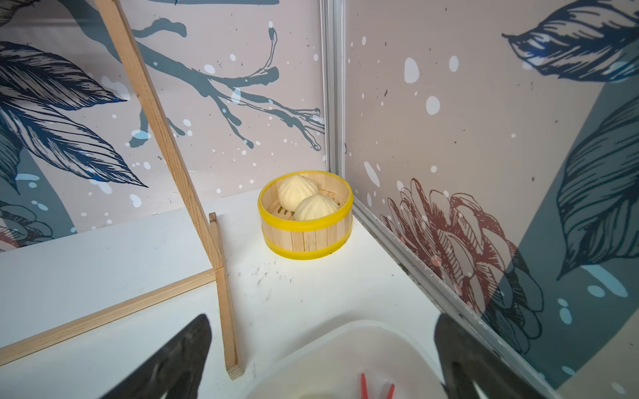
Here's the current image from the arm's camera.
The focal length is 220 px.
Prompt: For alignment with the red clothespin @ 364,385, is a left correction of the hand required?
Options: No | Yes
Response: No

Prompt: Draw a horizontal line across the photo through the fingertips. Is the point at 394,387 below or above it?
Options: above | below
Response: below

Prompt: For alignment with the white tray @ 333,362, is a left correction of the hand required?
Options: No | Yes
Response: No

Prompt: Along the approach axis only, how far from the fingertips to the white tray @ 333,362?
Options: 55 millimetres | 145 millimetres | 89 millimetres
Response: 55 millimetres

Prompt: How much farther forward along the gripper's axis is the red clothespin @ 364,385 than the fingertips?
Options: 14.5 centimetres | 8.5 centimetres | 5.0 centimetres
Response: 5.0 centimetres

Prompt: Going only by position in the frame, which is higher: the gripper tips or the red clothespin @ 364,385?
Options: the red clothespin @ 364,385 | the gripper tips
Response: the gripper tips

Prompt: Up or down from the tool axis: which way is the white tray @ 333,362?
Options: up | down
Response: down

